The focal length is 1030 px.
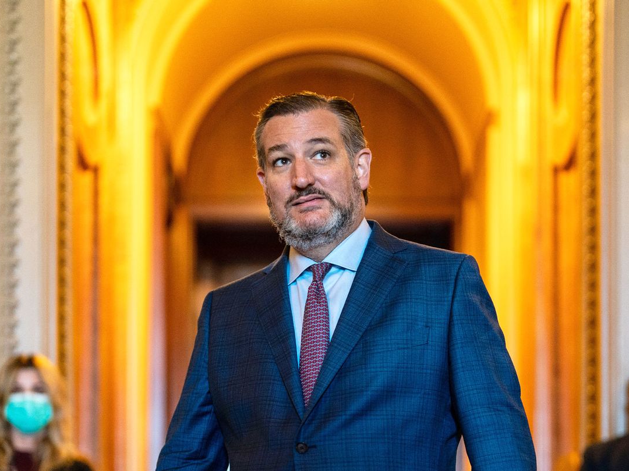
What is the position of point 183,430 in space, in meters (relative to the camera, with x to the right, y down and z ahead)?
(-0.35, 0.52, 2.77)

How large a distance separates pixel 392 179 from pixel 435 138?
647 mm

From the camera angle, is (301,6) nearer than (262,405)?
No

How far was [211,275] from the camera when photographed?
11775 mm

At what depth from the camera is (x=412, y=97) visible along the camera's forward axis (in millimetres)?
10519

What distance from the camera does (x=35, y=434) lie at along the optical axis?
500 centimetres

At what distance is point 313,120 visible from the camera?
282 cm

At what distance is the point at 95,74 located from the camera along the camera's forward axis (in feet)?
23.9

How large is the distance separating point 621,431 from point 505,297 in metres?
3.33

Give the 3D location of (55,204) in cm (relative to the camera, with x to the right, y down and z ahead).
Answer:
(-132, -16, 528)

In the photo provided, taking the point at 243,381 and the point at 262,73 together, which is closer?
the point at 243,381

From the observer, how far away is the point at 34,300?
5027 mm

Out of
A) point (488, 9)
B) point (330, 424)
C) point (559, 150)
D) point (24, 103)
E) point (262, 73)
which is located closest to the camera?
point (330, 424)

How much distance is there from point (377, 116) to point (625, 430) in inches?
241

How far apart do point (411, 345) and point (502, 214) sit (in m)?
5.81

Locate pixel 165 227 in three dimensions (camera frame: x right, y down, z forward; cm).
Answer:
(-138, -8, 955)

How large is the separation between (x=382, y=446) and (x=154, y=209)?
21.6ft

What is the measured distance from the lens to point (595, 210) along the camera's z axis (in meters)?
5.15

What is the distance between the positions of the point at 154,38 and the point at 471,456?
257 inches

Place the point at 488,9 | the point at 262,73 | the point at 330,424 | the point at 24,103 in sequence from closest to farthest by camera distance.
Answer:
the point at 330,424
the point at 24,103
the point at 488,9
the point at 262,73

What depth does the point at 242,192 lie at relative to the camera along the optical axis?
10394mm

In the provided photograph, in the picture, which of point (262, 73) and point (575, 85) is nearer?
point (575, 85)

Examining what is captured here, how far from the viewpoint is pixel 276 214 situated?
2.84 meters
